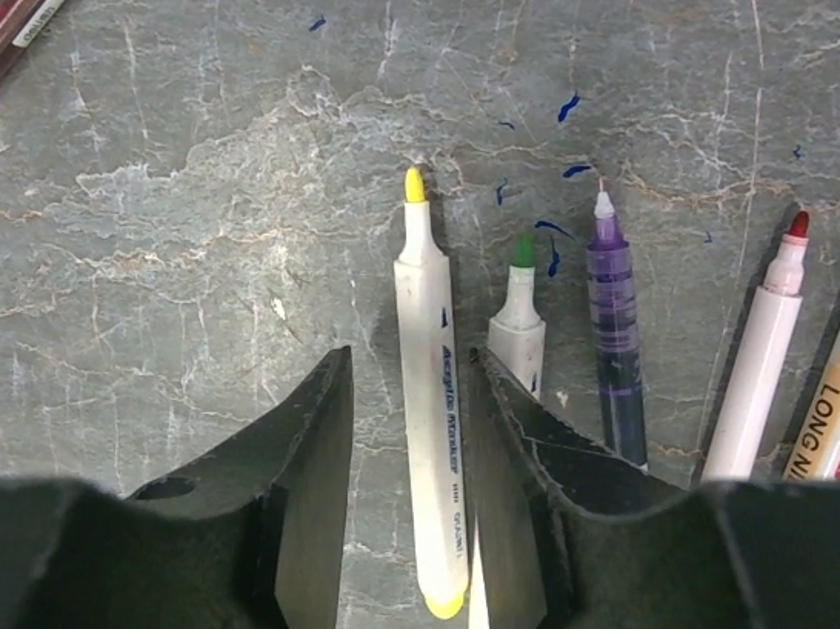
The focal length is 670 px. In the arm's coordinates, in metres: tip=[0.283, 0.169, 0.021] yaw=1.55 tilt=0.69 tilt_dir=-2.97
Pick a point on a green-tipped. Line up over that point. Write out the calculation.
Green-tipped: pixel (523, 260)
Where the gripper would land: (415, 353)
Error right in the image ≈ 0.025 m
Error up in the image ≈ 0.022 m
Image right, in the arm's axes = (cos(yaw), sin(yaw)) = (cos(1.55), sin(1.55)) = (0.021, 1.000)
Image up, in the arm's axes = (-sin(yaw), cos(yaw)) = (-1.000, 0.021)
Move = error right × image right + error up × image up = 0.025 × (0.021, 1.000) + 0.022 × (-1.000, 0.021) = (-0.021, 0.025) m
Goal = tip + move = (0.283, 0.169) + (-0.021, 0.025) = (0.262, 0.194) m
Length of the move = √((-0.021)² + 0.025²) = 0.033 m
Already lined up (within 0.02 m)? 0.033 ≥ 0.02, so no
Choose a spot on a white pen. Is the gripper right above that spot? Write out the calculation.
White pen: pixel (423, 288)
Where the gripper would land: (415, 353)
Error right in the image ≈ 0.002 m
Error up in the image ≈ 0.015 m
Image right, in the arm's axes = (cos(yaw), sin(yaw)) = (cos(1.55), sin(1.55)) = (0.021, 1.000)
Image up, in the arm's axes = (-sin(yaw), cos(yaw)) = (-1.000, 0.021)
Move = error right × image right + error up × image up = 0.002 × (0.021, 1.000) + 0.015 × (-1.000, 0.021) = (-0.015, 0.002) m
Goal = tip + move = (0.283, 0.169) + (-0.015, 0.002) = (0.268, 0.171) m
Length of the move = √((-0.015)² + 0.002²) = 0.015 m
Lined up (within 0.02 m)? 0.015 < 0.02, so yes
